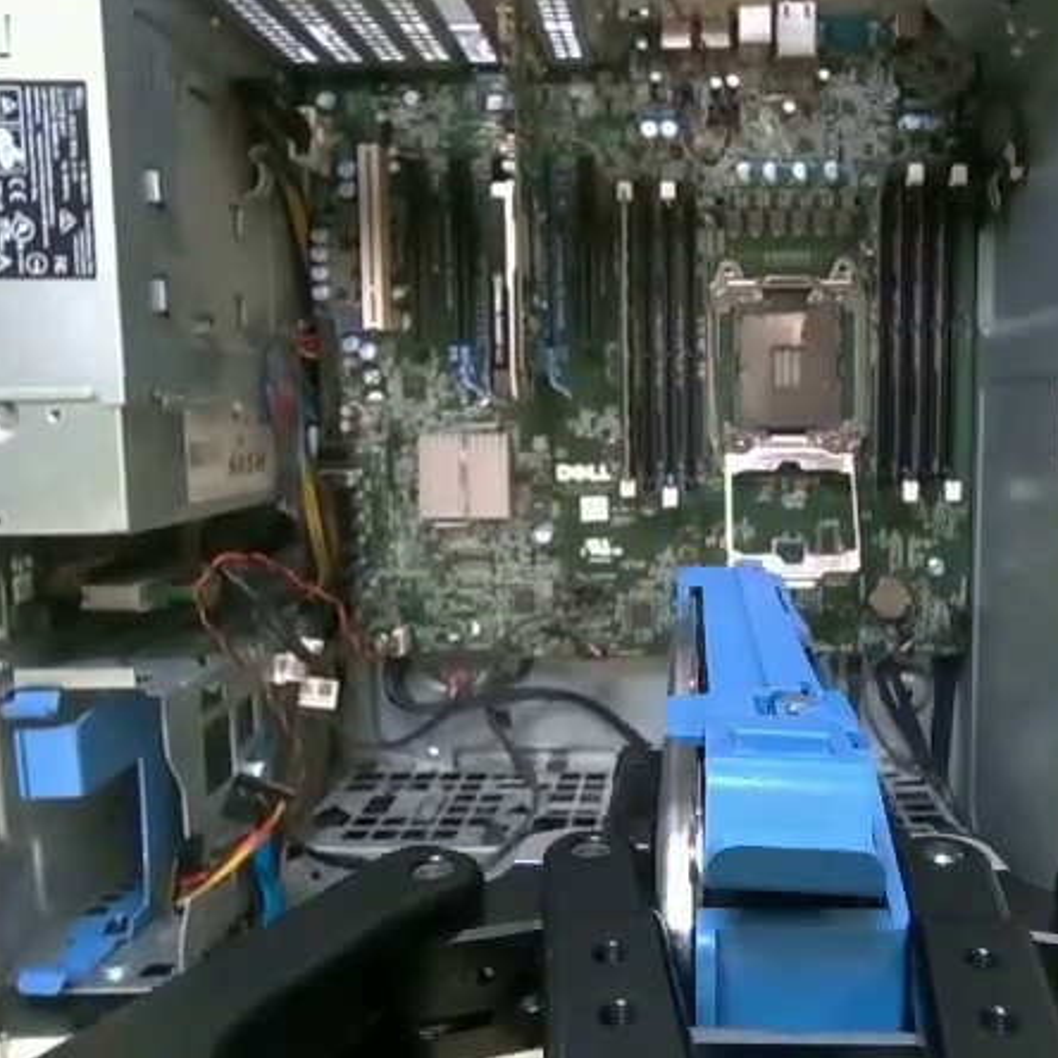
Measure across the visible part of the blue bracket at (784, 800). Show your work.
Physical size ≈ 2.0 cm
Edges: (704, 809), (880, 791)
Size in the image = √((880 − 704)² + (809 − 791)²) = 177 px
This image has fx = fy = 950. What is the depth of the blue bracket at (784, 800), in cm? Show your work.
Distance from the camera = focal length × physical size ÷ size in the image = 950 × 2.0 ÷ 177 = 10.7 cm
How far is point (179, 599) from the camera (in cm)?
40.2
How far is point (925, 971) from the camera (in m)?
0.093
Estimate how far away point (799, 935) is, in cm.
9.9
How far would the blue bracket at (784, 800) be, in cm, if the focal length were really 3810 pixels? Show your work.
Distance from the camera = focal length × physical size ÷ size in the image = 3810 × 2.0 ÷ 177 = 43.1 cm
